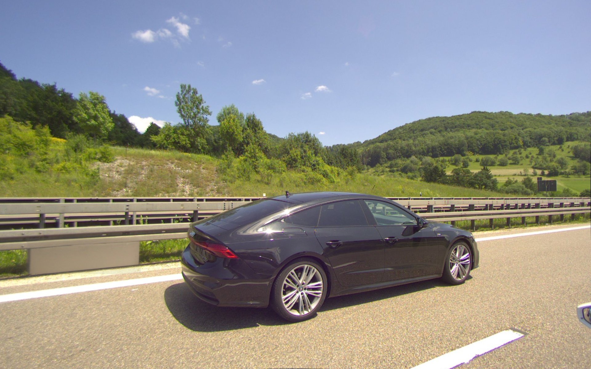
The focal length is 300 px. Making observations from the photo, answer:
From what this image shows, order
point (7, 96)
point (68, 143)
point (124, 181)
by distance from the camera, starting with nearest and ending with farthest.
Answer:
1. point (124, 181)
2. point (68, 143)
3. point (7, 96)

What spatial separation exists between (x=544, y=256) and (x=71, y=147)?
3615 centimetres

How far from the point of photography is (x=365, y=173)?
43076 millimetres

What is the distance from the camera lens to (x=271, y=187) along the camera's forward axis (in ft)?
109

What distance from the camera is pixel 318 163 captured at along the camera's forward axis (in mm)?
40712

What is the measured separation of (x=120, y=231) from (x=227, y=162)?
29947 millimetres

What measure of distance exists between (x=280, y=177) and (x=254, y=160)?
4.39 m

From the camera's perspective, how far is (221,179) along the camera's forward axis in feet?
107

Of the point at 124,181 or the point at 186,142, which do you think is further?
the point at 186,142

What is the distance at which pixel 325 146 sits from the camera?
75.8 m

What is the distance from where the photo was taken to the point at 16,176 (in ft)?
76.9

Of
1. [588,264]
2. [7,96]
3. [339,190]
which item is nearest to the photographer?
[588,264]

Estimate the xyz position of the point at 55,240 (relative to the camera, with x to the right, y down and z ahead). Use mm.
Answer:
(-4073, 872, 5090)

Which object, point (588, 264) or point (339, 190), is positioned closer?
point (588, 264)

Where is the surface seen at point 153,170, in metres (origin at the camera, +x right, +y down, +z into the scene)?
(-14.45, -1.55, 30.32)

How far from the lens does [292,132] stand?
72.6m

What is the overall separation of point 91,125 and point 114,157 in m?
6.30

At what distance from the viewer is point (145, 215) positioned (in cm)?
673

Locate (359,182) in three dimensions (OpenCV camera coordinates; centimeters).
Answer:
(851, -59, 4162)

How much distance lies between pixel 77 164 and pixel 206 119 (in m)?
29.8

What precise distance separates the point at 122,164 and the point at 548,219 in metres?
33.6

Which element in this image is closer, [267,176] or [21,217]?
[21,217]

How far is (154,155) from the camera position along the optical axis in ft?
111
